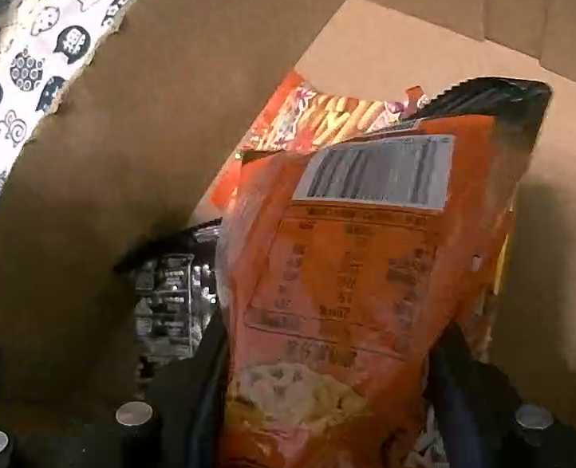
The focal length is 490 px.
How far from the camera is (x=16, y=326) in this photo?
0.200 meters

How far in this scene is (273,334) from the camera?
9.4 cm

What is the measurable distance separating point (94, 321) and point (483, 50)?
0.256m

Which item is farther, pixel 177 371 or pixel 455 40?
pixel 455 40

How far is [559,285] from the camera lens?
0.197 m

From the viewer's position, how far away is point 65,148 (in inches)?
7.27

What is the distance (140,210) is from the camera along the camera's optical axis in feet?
0.781

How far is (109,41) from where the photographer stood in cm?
17.7

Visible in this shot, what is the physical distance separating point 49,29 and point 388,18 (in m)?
0.292

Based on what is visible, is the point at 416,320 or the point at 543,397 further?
the point at 543,397

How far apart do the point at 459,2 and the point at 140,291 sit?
0.217m

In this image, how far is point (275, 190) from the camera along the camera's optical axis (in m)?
0.112

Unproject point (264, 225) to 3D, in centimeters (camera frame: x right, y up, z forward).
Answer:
(-0.5, 0.2, 10.8)

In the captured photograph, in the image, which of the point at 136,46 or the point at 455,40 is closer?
the point at 136,46

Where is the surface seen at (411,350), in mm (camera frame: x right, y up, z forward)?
(23, -22, 89)

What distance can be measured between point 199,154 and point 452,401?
201mm

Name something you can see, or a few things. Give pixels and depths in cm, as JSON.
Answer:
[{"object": "barcode label", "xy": [376, 172], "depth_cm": 10.4}]

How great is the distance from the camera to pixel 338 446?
0.273 feet
